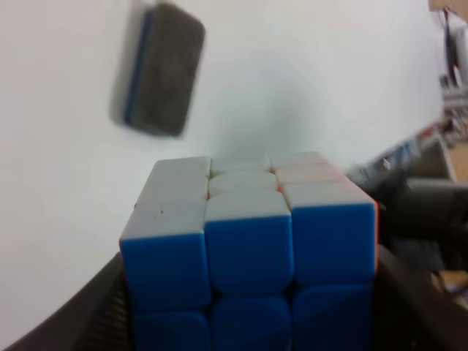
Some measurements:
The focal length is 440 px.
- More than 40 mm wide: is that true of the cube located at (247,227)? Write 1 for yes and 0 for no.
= 0
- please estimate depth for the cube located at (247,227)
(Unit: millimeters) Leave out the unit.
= 96
